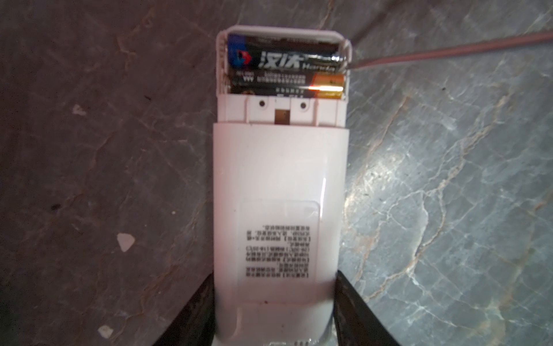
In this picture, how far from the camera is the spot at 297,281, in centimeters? Around 8.0 centimetres
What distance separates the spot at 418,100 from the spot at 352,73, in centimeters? Around 3.3 centimetres
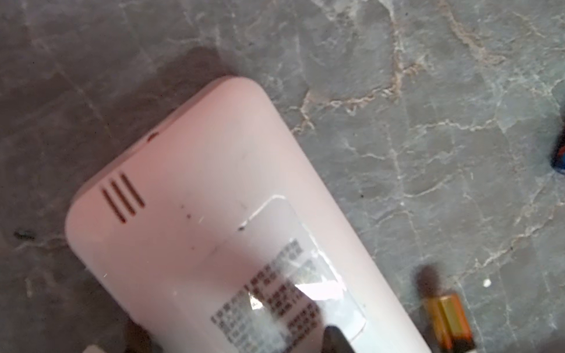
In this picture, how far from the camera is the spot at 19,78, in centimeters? Around 8.2 centimetres
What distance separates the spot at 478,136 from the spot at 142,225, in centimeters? Around 11.0 centimetres
